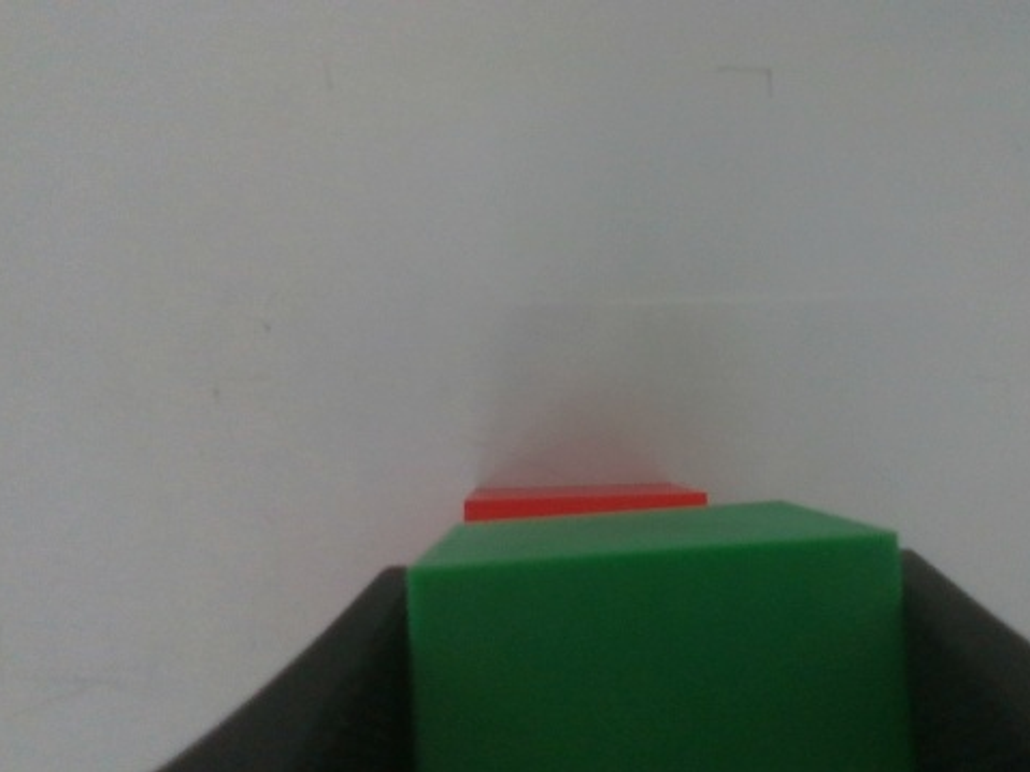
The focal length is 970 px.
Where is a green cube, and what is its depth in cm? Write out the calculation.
Location: (659, 641)
Opposite edges: (412, 646), (902, 636)
Size in the image = sqrt((902 - 412)^2 + (646 - 636)^2) = 490 px
Physical size: about 5.0 cm
Depth = focal length * physical size / size in the image = 970 * 5.0 / 490 = 9.9 cm
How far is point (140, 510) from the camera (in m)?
0.228
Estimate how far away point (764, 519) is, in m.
0.194
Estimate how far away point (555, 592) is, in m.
0.097
